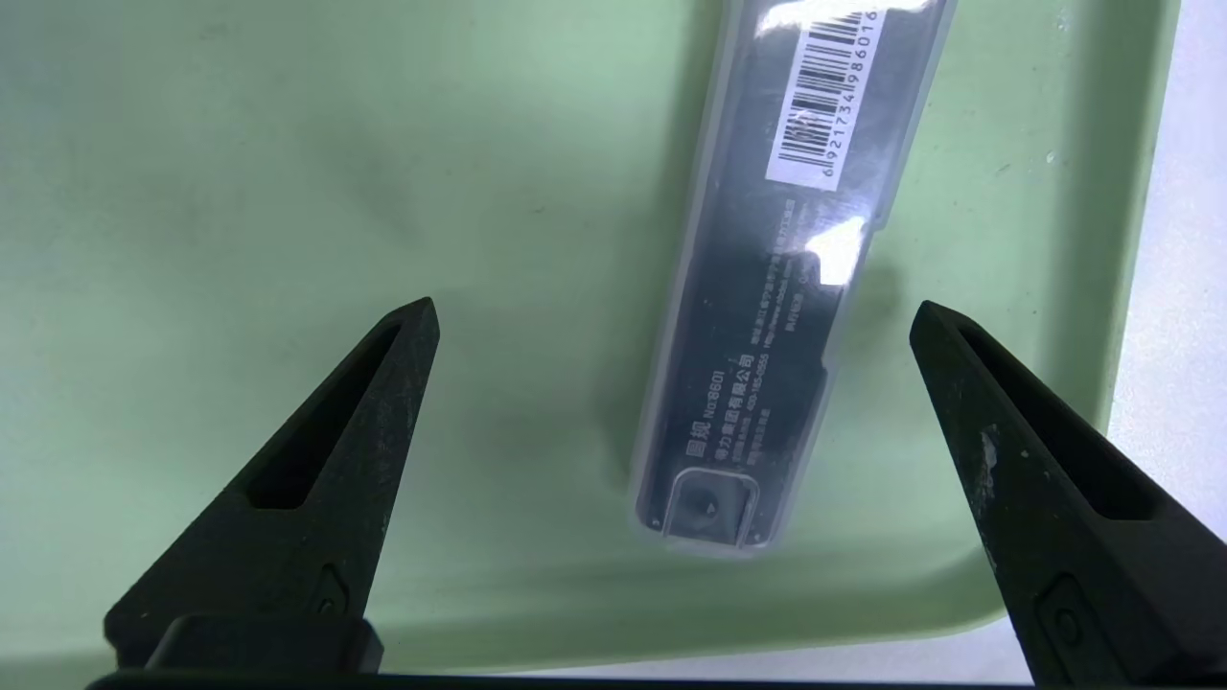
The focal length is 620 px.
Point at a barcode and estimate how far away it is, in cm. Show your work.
Position in the image: (837, 44)
Endpoints: (787, 84), (860, 104)
Size in the image = √((860 − 787)² + (104 − 84)²) = 76 px
Physical size ≈ 1.3 cm
Distance = focal length × physical size ÷ size in the image = 620 × 1.3 ÷ 76 = 10.6 cm
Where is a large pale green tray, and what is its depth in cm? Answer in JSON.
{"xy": [291, 164], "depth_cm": 12.7}
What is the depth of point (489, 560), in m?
0.161
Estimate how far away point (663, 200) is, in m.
0.127
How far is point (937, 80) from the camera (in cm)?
11.6
